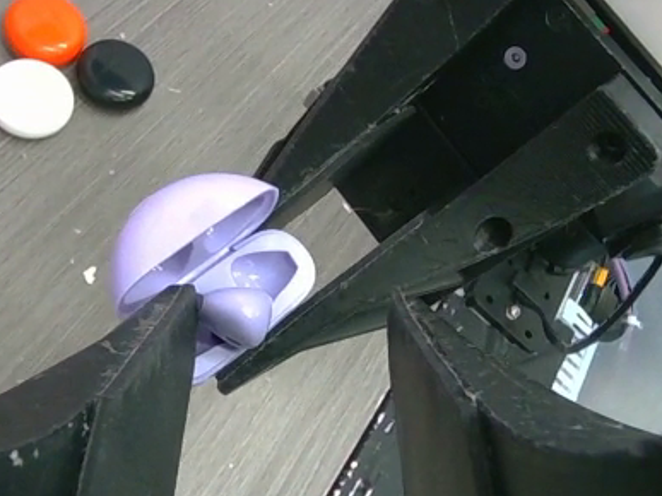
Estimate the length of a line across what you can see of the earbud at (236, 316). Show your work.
True size: about 1.3 cm
Edges: (236, 288), (236, 344)
Apparent size = 344 - 288 = 56 px
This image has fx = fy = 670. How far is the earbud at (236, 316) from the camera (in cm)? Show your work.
Depth = focal length * true size / apparent size = 670 * 1.3 / 56 = 15.6 cm
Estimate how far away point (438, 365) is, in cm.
9.9
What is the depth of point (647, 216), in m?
0.418
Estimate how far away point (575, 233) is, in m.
0.483
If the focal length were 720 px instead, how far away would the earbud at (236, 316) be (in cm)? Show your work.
Depth = focal length * true size / apparent size = 720 * 1.3 / 56 = 16.7 cm
